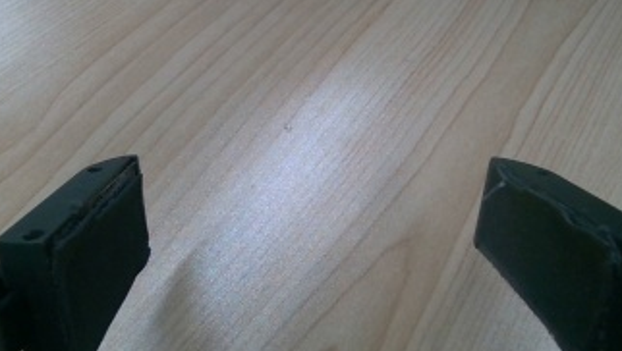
How far into the scene is the spot at [619, 243], counting from the camera in mm?

69

I want the one farther from the camera, the spot at [149, 130] or the spot at [518, 203].

spot at [149, 130]

Tell me which of the spot at [541, 348] and the spot at [480, 12] sits nearer to the lens.

spot at [541, 348]

Is the spot at [182, 296] less than 200 millimetres out from the lens? Return a boolean.

true

